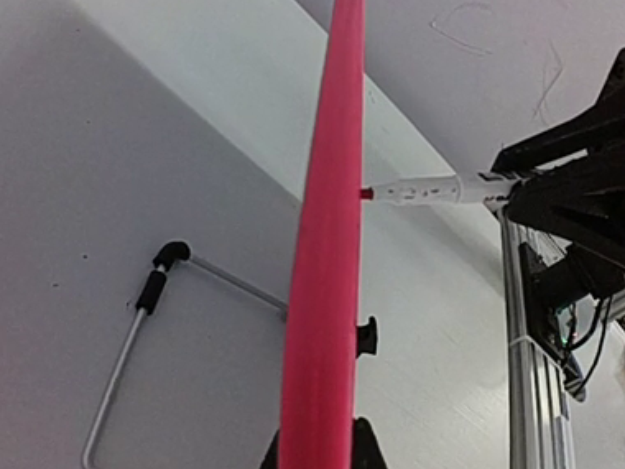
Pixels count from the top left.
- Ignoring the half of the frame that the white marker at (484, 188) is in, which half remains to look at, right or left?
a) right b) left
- b) left
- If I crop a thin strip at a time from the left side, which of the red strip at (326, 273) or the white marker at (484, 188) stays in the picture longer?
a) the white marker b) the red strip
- a) the white marker
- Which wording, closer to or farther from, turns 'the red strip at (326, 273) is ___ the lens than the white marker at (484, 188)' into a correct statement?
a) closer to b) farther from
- a) closer to
